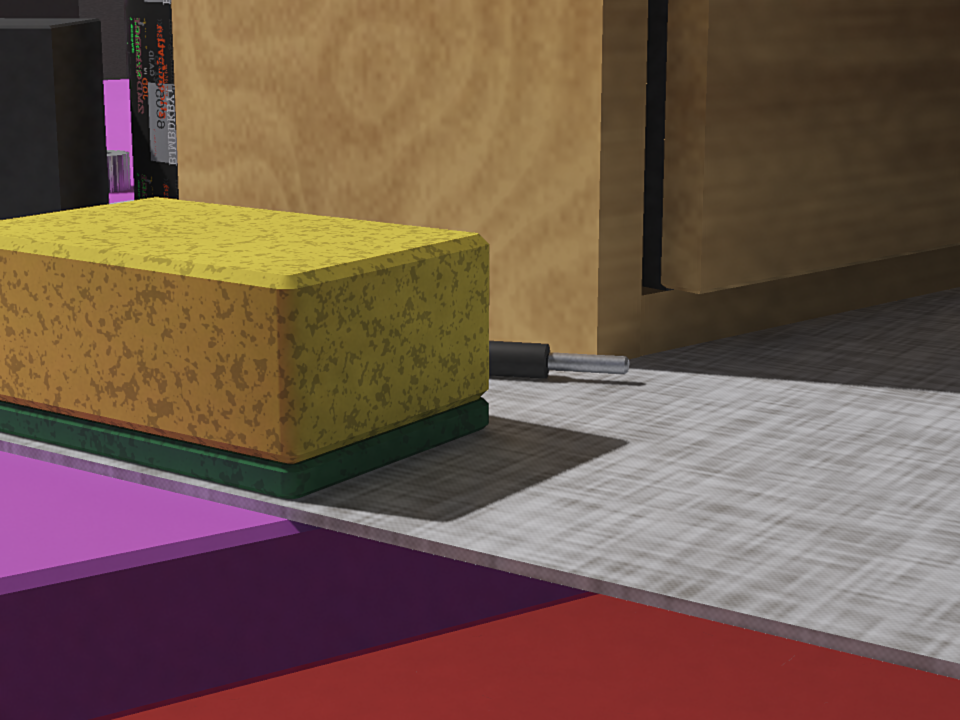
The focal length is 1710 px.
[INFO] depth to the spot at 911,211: 441 millimetres
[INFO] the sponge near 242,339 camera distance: 290 millimetres
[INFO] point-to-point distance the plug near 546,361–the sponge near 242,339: 101 millimetres
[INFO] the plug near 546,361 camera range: 375 millimetres
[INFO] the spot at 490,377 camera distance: 378 millimetres
